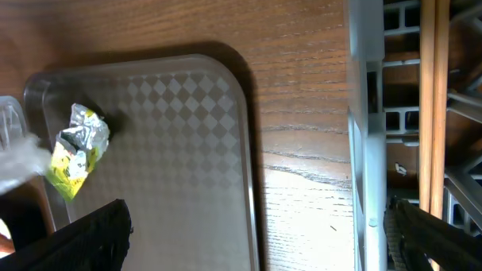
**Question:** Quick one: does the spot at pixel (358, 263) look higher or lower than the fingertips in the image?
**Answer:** lower

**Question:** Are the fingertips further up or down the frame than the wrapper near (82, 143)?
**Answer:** down

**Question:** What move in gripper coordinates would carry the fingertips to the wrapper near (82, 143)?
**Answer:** left 186 millimeters, then down 61 millimeters, then forward 172 millimeters

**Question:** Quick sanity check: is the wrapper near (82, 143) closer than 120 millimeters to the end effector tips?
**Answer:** no

